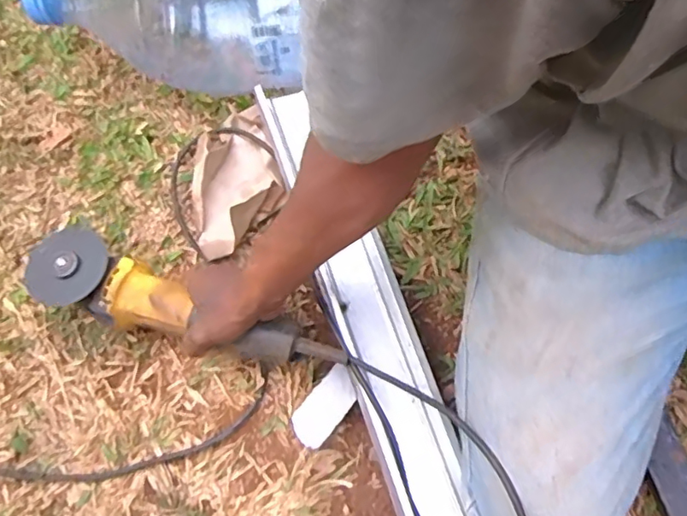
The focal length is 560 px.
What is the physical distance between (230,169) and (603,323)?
452 millimetres

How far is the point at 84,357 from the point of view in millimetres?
624

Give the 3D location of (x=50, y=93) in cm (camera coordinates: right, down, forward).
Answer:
(-41.1, -23.1, 78.9)

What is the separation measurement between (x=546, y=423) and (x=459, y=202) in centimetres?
34.3

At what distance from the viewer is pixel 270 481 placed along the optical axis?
568 mm

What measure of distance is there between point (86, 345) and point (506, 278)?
0.46 m

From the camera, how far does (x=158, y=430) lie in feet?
1.93

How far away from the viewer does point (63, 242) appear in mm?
591

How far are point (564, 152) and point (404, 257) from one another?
0.977 feet

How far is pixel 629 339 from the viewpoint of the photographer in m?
0.40

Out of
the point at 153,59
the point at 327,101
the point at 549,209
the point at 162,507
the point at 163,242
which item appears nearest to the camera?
the point at 327,101

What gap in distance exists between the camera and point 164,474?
57.5cm

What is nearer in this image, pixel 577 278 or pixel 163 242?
pixel 577 278

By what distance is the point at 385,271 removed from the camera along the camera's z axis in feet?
1.98

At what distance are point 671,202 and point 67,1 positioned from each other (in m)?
0.69

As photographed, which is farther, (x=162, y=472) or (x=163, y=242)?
(x=163, y=242)

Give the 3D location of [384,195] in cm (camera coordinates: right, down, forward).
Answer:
(3.0, -4.6, 41.0)

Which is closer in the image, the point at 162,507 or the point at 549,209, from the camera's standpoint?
the point at 549,209

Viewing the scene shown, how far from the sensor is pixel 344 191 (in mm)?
412

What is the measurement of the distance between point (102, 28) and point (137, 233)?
0.27 meters

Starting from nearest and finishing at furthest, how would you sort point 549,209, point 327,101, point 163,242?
point 327,101 < point 549,209 < point 163,242

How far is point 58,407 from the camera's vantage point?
1.984 ft

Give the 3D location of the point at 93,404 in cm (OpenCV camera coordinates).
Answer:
(-26.9, 15.8, 60.4)
